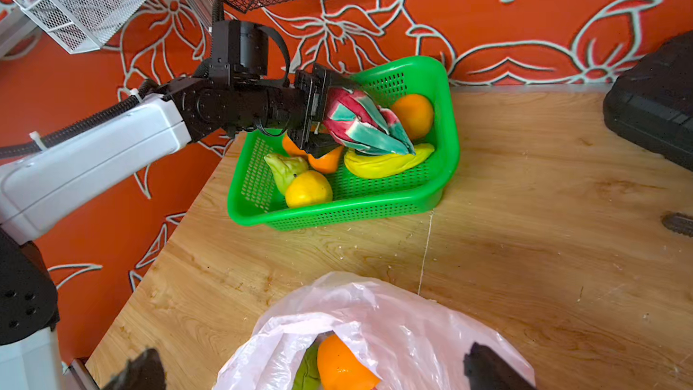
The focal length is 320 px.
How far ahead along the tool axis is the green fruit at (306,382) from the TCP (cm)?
17cm.
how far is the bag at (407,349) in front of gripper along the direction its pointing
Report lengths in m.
0.08m.
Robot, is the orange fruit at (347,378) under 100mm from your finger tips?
Nope.
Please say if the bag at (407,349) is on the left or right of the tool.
Right.
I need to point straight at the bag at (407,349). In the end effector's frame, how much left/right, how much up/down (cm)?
6cm right, then 10cm down.
